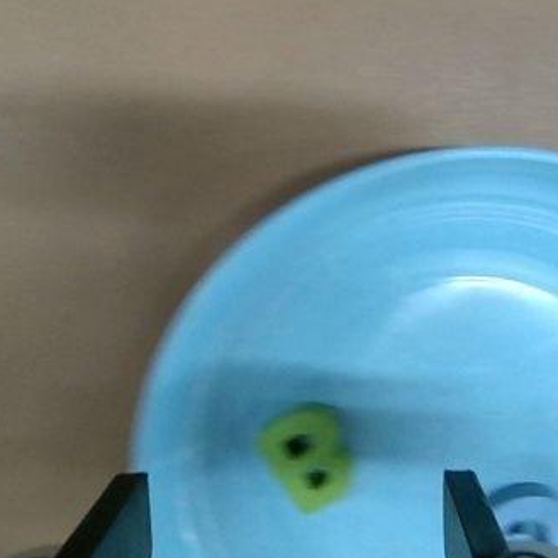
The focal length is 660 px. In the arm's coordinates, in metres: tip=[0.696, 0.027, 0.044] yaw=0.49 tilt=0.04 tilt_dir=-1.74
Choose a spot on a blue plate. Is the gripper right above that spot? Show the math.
Blue plate: at (524, 318)
Spot straight below the gripper: (304, 435)
Offset right in the picture ≈ 0.068 m
Offset up in the picture ≈ 0.035 m
Picture right, in the arm's axes = (cos(yaw), sin(yaw)) = (cos(0.49), sin(0.49)) = (0.882, 0.471)
Picture up, in the arm's axes = (-sin(yaw), cos(yaw)) = (-0.471, 0.882)
Move = offset right × picture right + offset up × picture up = 0.068 × (0.882, 0.471) + 0.035 × (-0.471, 0.882) = (0.043, 0.063) m
Goal = tip + move = (0.696, 0.027) + (0.043, 0.063) = (0.739, 0.090) m
Length of the move = √(0.043² + 0.063²) = 0.076 m
Lined up (within 0.02 m)? 0.076 ≥ 0.02, so no
